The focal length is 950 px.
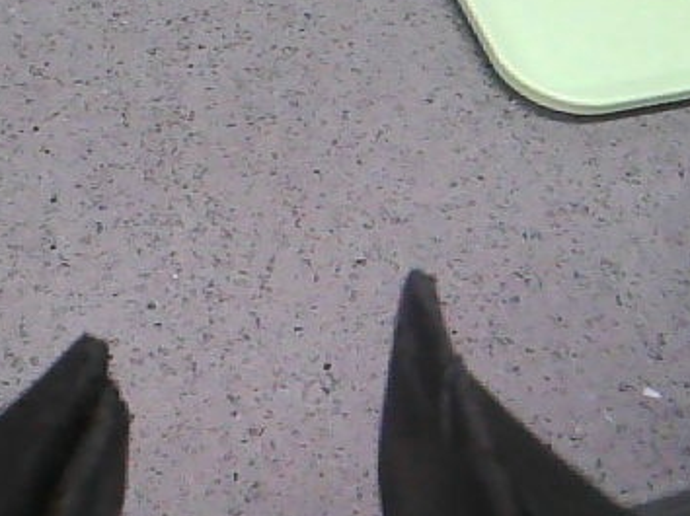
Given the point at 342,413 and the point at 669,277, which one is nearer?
the point at 342,413

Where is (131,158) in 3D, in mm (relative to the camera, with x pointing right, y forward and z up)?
(-76, 336, 35)

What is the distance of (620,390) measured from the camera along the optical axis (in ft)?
1.031

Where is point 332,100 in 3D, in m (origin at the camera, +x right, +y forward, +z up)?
(-0.005, 0.363, 0.060)

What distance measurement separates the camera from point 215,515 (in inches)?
10.83

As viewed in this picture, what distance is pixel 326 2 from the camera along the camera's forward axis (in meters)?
0.391

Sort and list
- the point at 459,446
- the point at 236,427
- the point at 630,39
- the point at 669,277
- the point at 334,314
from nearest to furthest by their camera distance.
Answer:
the point at 459,446 < the point at 236,427 < the point at 334,314 < the point at 669,277 < the point at 630,39

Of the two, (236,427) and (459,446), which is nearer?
(459,446)

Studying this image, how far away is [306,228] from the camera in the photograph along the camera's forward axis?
33.0 cm

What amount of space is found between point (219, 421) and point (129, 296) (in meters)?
0.051

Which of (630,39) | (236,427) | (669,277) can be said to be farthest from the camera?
(630,39)

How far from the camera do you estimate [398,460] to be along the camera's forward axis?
4.74 inches

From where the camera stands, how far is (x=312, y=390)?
0.982 feet

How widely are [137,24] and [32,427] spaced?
30.4cm

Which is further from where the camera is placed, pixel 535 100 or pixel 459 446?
pixel 535 100

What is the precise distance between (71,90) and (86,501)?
0.905 ft

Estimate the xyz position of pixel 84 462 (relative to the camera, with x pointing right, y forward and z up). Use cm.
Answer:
(-2.6, 9.7, -2.1)

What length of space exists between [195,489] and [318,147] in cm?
13.4

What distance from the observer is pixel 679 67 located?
1.295ft

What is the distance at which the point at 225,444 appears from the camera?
0.286 m

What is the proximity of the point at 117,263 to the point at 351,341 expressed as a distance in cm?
8.1

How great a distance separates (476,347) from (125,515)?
0.121 metres

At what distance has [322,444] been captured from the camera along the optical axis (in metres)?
0.290
